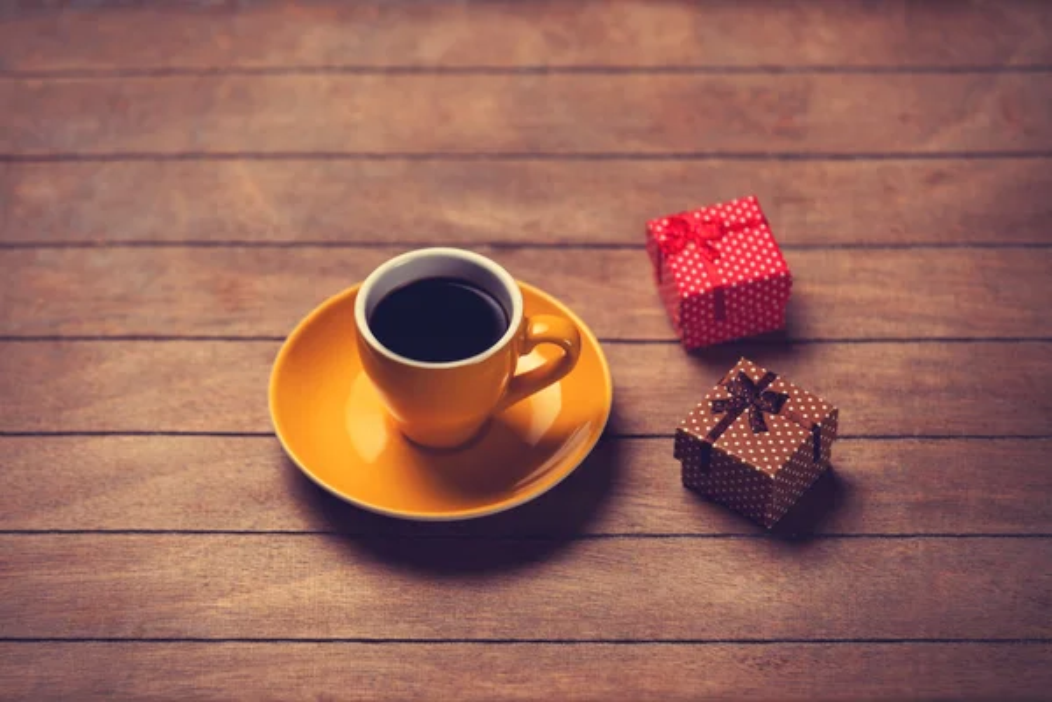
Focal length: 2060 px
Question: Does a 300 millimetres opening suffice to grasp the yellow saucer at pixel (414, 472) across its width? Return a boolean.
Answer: True

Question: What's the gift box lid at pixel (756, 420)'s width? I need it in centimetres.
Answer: Approximately 3.9 centimetres.

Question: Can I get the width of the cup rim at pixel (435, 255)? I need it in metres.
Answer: Approximately 0.058 metres.

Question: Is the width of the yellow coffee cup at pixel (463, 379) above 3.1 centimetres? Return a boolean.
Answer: True

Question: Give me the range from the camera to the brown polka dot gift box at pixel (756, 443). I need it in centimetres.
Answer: Approximately 72.9 centimetres.

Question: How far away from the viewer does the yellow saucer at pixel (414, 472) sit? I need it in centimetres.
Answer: Approximately 74.0 centimetres.

